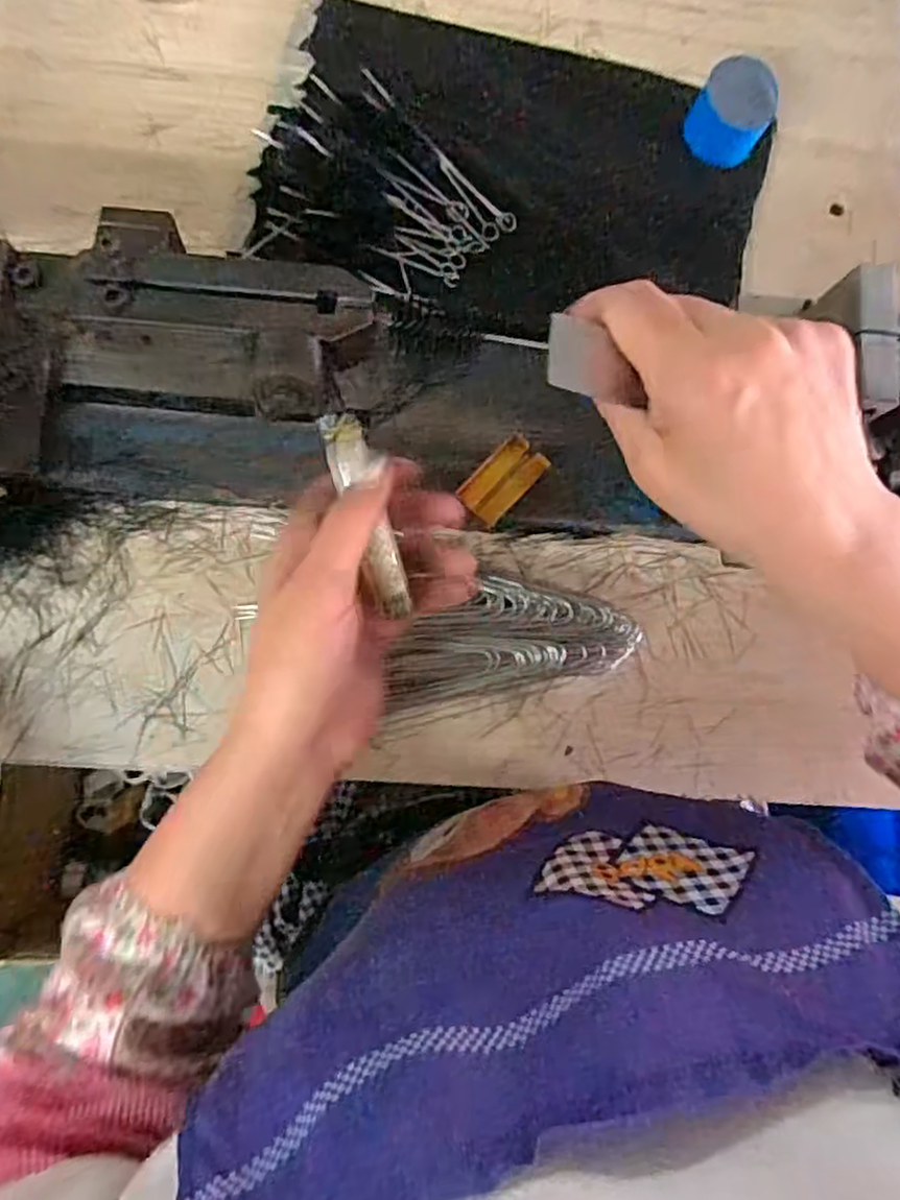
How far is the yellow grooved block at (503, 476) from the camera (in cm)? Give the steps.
Edge pixels: (537, 451), (472, 519)
Real span ≈ 5.4 cm
Span in pixels = √((537 − 472)² + (519 − 451)²) = 94 px
Focal length ≈ 720 px
Distance = focal length × real span / span in pixels = 720 × 5.4 / 94 = 41.4 cm
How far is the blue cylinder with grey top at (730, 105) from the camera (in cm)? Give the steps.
Edge pixels: (764, 62), (704, 164)
Real span ≈ 7.8 cm
Span in pixels = √((764 − 704)² + (164 − 62)²) = 118 px
Distance = focal length × real span / span in pixels = 720 × 7.8 / 118 = 47.6 cm
